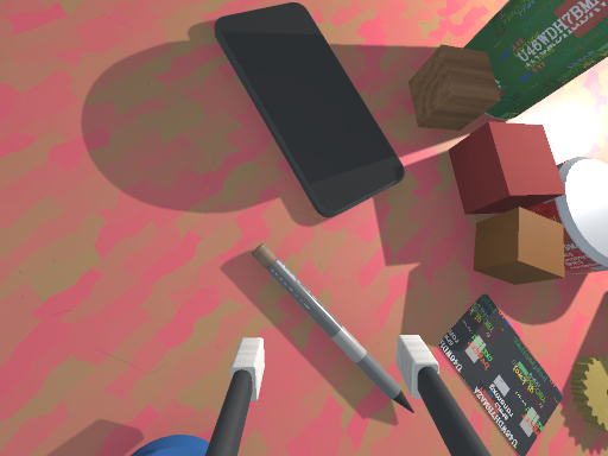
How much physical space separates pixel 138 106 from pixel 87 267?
9.6 cm

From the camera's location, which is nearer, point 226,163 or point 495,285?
point 226,163

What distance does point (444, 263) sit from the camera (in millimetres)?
236

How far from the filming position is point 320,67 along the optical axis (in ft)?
0.79

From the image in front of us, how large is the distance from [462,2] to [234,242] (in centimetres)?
31.0

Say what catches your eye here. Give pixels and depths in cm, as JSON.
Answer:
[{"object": "gear", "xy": [591, 390], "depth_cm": 23.2}, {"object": "block", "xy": [505, 168], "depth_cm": 22.2}, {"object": "card", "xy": [501, 373], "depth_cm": 22.5}, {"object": "can", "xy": [581, 214], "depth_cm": 23.8}, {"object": "phone", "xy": [309, 106], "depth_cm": 22.8}, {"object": "pen", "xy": [330, 324], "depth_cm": 19.1}]

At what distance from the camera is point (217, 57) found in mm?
227

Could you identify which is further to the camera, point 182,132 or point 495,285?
point 495,285

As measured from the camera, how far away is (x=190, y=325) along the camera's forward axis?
17.9cm

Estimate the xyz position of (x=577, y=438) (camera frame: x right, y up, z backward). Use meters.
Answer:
(0.181, -0.139, -0.230)

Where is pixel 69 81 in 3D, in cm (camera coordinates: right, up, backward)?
(-13.1, 8.2, -19.4)

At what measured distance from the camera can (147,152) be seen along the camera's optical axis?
0.20 m

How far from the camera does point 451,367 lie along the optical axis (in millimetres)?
216

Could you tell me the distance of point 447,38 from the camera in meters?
0.30

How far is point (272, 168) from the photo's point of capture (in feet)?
0.71

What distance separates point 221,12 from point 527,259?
255 mm

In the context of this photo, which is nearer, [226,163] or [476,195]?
[226,163]
